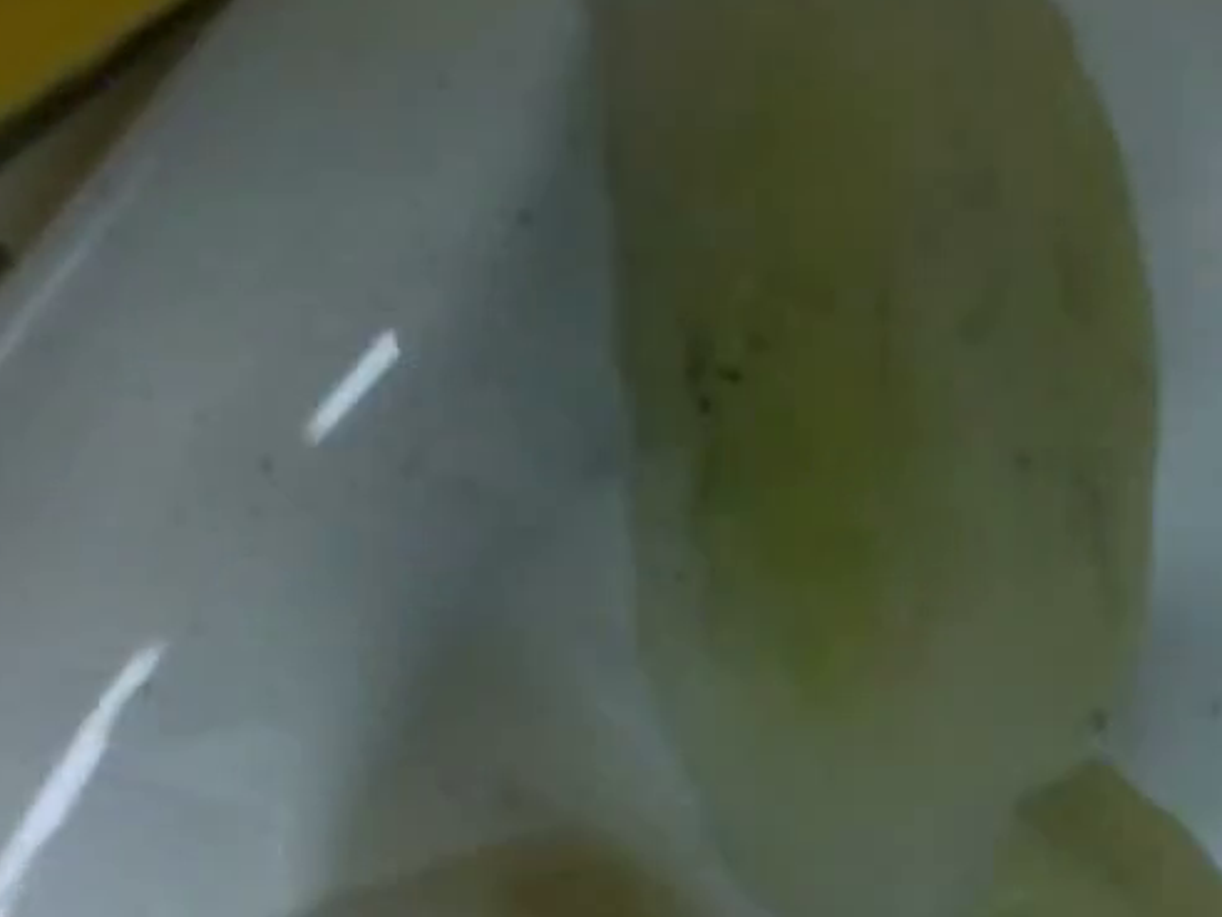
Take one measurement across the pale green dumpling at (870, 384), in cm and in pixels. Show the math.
Physical span ≈ 3.0 cm
Edge pixels: (632, 402), (1154, 363)
Span in pixels = sqrt((1154 - 632)^2 + (402 - 363)^2) = 523 px
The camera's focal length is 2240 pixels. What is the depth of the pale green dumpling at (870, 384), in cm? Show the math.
Distance = focal length * physical span / span in pixels = 2240 * 3.0 / 523 = 12.8 cm
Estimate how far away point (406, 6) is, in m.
0.12
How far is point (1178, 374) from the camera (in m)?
0.14
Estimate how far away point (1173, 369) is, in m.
0.14
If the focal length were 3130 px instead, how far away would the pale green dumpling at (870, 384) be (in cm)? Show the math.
Distance = focal length * physical span / span in pixels = 3130 * 3.0 / 523 = 18.0 cm
